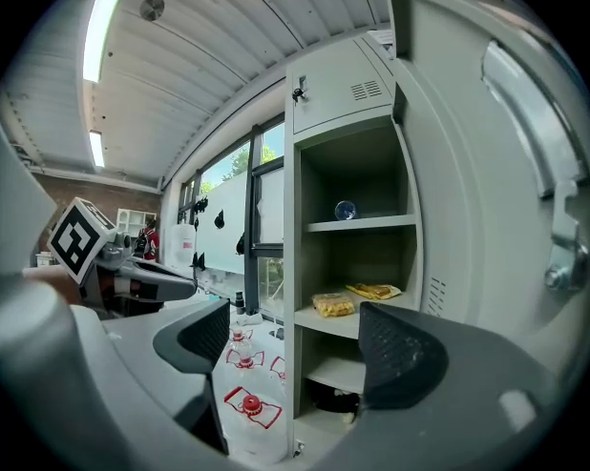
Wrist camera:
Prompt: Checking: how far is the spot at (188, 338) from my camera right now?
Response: About 4.3 cm.

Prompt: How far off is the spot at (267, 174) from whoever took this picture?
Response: About 139.0 cm.

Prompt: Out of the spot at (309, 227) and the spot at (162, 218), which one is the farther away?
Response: The spot at (162, 218).

